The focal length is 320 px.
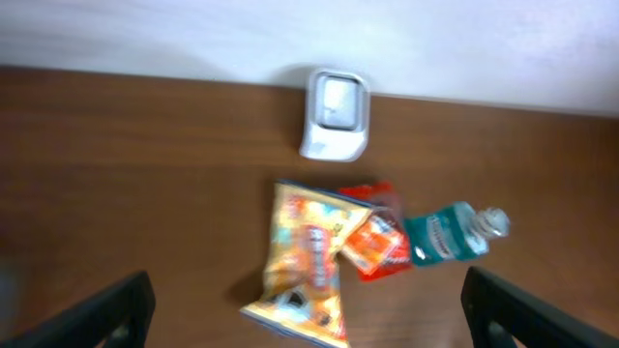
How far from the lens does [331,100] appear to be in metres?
0.480

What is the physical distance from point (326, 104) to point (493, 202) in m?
0.376

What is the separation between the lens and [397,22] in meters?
0.447

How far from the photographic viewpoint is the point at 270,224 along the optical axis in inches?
18.48

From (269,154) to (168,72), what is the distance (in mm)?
210

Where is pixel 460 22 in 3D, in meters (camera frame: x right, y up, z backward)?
(0.220, 0.222, -0.455)

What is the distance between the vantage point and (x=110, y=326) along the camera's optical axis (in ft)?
0.247

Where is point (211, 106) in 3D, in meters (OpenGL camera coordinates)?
(-0.163, 0.112, -0.515)

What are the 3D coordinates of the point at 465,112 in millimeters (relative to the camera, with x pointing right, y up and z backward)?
(325, 130, -655)

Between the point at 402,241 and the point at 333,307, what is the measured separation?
0.150m

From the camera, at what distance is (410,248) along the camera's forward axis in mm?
477

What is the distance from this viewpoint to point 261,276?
0.440 m

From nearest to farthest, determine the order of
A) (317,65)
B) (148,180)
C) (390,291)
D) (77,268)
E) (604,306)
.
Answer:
(77,268), (148,180), (390,291), (317,65), (604,306)

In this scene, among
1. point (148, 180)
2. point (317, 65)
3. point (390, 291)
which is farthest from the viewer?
point (317, 65)

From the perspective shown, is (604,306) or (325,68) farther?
(604,306)

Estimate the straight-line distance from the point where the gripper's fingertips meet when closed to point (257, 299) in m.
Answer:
0.367

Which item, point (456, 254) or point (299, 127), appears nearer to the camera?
point (456, 254)

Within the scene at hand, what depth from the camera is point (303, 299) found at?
0.393 meters

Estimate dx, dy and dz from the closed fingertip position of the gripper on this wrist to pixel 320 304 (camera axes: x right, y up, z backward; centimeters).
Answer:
(1.3, -12.7, -29.1)

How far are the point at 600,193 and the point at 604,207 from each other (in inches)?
1.20

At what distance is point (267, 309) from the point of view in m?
0.385

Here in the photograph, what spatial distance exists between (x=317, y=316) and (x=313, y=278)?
0.046 meters

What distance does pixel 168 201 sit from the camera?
0.445 metres

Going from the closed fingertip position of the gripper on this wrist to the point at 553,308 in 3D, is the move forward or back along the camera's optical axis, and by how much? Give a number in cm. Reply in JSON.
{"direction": "back", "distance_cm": 2.8}

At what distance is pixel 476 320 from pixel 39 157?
1.768 feet

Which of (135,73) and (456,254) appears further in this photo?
(135,73)

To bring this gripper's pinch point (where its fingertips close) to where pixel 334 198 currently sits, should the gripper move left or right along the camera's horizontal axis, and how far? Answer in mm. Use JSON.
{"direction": "right", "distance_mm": 34}
